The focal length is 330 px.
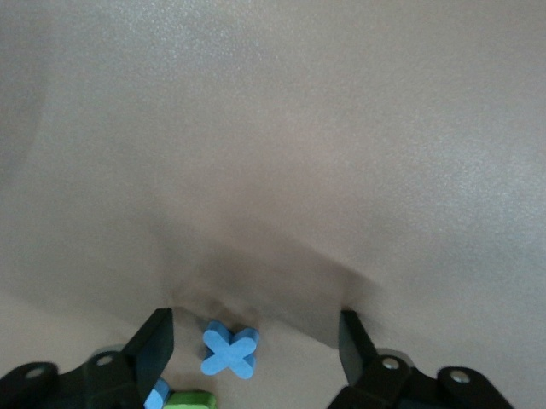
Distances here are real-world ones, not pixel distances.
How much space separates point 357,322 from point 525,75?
0.367 ft

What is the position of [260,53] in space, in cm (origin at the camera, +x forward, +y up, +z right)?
(12.2, 5.7, -0.6)

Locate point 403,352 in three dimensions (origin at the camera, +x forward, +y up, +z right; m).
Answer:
(0.146, -0.064, 0.056)

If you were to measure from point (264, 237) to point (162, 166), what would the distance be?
0.05m

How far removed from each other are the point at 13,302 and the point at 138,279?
0.07 metres

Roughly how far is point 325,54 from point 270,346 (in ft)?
0.41

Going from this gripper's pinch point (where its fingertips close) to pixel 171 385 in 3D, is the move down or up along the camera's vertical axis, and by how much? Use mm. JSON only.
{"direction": "down", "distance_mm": 26}

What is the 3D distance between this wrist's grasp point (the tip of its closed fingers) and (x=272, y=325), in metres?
0.02

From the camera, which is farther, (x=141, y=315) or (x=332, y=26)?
(x=141, y=315)

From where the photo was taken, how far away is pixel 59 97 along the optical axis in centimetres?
13.3

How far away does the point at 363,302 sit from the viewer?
14.2cm

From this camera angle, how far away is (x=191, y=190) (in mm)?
137

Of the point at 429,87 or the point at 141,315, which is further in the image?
the point at 141,315

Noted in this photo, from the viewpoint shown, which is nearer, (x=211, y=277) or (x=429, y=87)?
(x=429, y=87)

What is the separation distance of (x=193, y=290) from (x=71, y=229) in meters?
0.06

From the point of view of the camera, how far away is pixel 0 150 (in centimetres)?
14.1

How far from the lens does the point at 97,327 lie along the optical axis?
15.8 centimetres

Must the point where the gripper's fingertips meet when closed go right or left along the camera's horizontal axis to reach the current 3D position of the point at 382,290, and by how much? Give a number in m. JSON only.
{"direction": "right", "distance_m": 0.056}

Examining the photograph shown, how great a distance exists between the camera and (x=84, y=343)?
0.16 m

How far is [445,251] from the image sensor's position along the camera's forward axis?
0.13 m

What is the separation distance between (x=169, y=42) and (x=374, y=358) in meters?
0.14

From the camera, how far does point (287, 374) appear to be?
6.08 inches

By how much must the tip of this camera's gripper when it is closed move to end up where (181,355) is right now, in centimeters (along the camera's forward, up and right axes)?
(-0.7, -0.9, -3.5)

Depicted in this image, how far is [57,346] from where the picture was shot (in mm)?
163

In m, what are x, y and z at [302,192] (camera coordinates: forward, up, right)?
(0.133, 0.006, 0.011)
